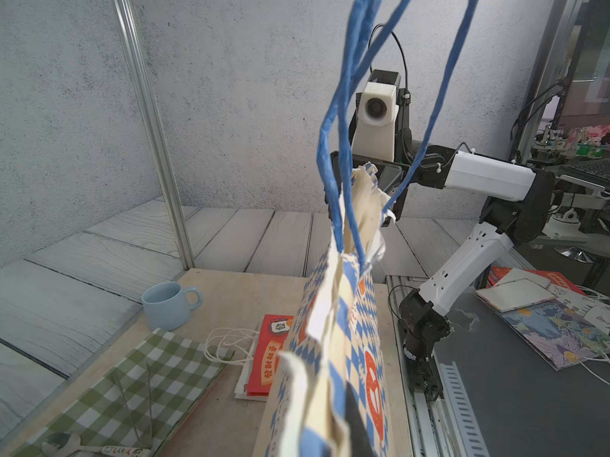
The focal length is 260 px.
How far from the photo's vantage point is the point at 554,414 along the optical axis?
0.442 metres

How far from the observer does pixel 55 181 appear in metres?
0.581

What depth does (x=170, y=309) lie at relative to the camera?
635 millimetres

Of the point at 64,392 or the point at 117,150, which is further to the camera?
the point at 117,150

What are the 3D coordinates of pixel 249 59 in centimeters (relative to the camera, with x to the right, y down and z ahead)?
(-13.8, -40.1, 69.1)

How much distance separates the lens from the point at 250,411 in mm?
476

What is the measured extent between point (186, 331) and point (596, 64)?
1022mm

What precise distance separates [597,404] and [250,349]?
73.7 cm

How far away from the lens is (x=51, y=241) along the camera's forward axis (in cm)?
57.9

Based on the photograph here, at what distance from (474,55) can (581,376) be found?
2.379 feet

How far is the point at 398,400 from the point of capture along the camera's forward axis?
490 millimetres

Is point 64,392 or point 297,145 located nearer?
point 64,392

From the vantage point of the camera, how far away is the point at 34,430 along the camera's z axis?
1.517 ft

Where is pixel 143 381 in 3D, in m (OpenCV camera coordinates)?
(-0.320, 0.286, 0.522)

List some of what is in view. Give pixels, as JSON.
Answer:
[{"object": "pinched paper", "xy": [345, 336]}]

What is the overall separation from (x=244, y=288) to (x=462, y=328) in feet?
2.077

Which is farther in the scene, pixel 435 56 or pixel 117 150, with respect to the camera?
pixel 117 150

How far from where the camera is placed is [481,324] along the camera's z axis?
647 mm
